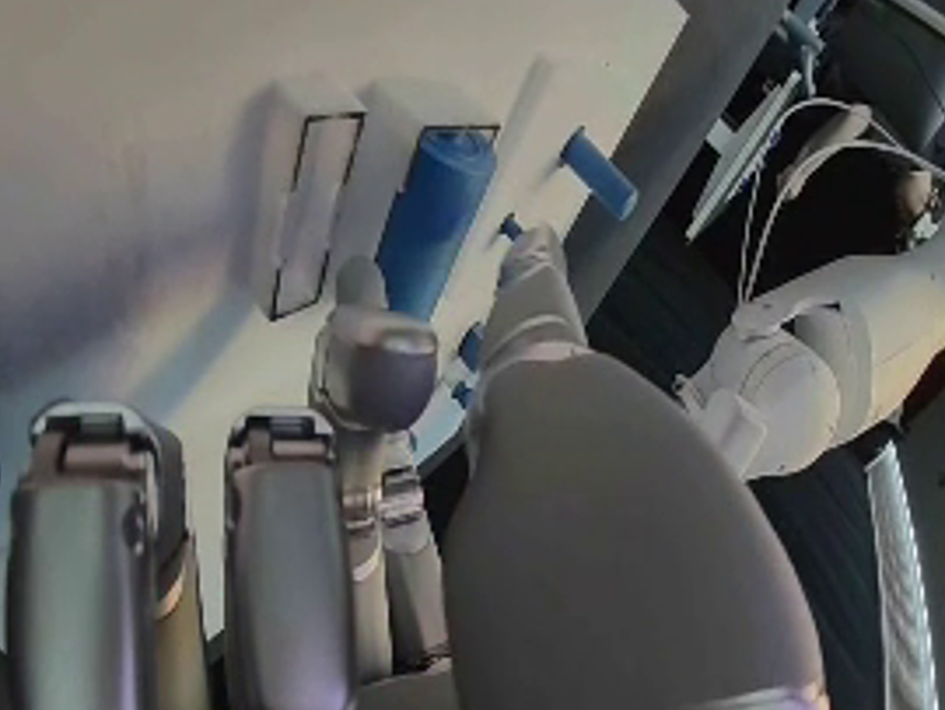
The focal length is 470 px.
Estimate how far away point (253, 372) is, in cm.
16.5
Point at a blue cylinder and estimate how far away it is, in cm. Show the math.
Position in the image: (435, 218)
Edges: (397, 199), (468, 229)
Span in pixels = √((468 - 397)² + (229 - 199)²) = 77 px
Actual span ≈ 2.4 cm
Depth = focal length · actual span / span in pixels = 470 · 2.4 / 77 = 14.6 cm
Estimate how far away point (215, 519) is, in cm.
20.7
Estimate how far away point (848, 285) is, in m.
0.31
